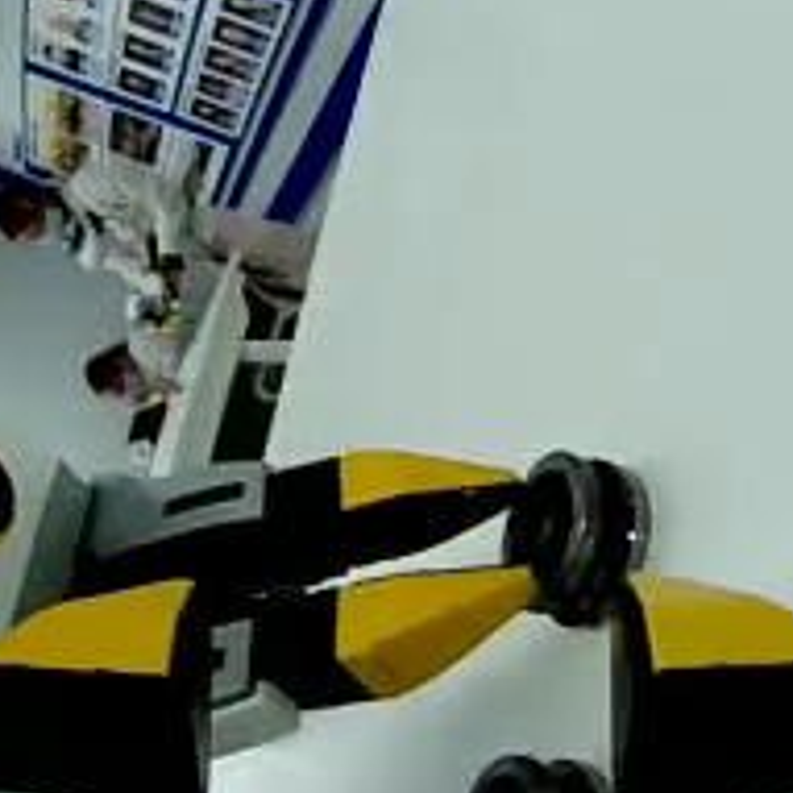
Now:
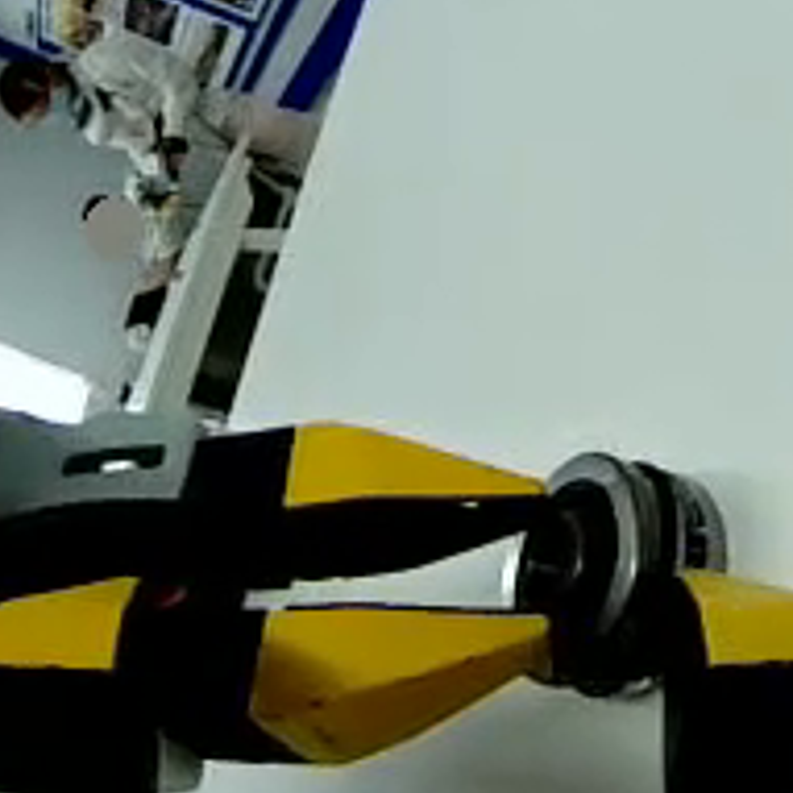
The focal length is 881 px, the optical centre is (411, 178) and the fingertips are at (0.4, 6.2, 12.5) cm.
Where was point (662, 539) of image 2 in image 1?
[611, 512]
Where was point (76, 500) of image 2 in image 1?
[178, 531]
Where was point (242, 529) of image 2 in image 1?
[304, 533]
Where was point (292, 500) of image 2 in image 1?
[347, 503]
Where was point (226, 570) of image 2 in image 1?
[296, 570]
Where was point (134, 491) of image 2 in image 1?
[225, 517]
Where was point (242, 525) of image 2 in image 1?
[304, 529]
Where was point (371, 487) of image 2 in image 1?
[402, 488]
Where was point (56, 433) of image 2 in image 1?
[152, 486]
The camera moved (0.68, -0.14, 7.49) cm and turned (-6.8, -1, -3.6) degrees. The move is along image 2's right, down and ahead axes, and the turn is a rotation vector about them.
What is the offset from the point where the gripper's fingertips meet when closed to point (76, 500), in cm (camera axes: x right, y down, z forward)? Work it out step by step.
Same point in image 1: (178, 531)
Lens distortion: too large to triangulate
Depth ≈ 15.6 cm
Right of the camera ≈ -6.6 cm
Down from the camera ≈ 6.3 cm
From the fingertips = (right, down, depth) - fingertips = (-6.6, 6.3, 15.6) - (0.4, 6.2, 12.5) = (-7.0, 0.1, 3.1) cm
Between the fingers? no
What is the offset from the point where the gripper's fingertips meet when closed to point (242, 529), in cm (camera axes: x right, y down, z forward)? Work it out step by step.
Same point in image 1: (304, 533)
Lens distortion: noticeable, but triangulation still works here
Corrected for the turn = (304, 533) rotated by (6.8, 1, 3.6) degrees = (305, 409)
Shift in y = 409 - 529 = -120 px
Pixels from centre = 409 - 178 = 231 px
Depth = (focal length × move down - pixels from centre × move ahead) / shift = (881 × (-0.14) - 231 × 7.49) / (-120) = (-123.34 - 1730.19) / (-120) = -1853.53 / (-120) = 15.4 cm
Right of the camera ≈ -3.2 cm
Down from the camera ≈ 6.6 cm
From the fingertips = (right, down, depth) - fingertips = (-3.2, 6.6, 15.4) - (0.4, 6.2, 12.5) = (-3.6, 0.4, 2.9) cm
Between the fingers? no
